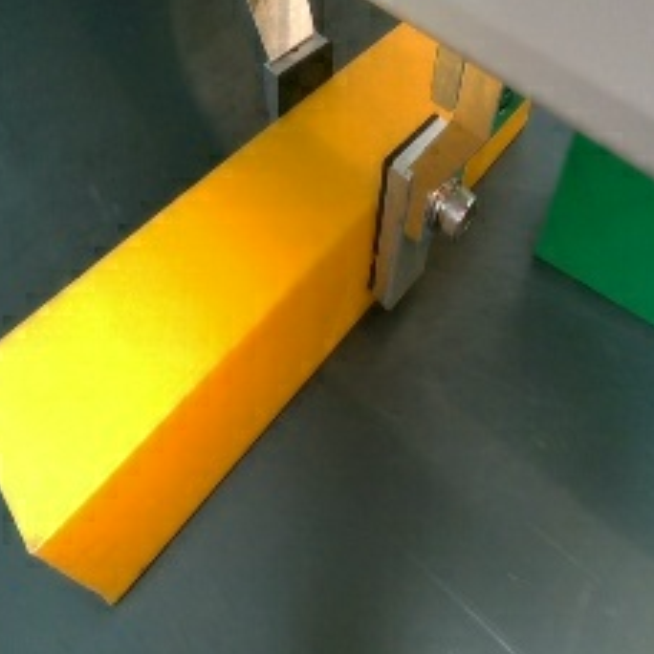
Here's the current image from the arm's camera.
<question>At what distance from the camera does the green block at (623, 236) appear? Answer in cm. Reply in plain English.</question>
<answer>13 centimetres.</answer>
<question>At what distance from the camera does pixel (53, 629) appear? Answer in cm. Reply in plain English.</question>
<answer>10 centimetres.</answer>
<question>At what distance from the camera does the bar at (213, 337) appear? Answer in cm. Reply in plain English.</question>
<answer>9 centimetres.</answer>
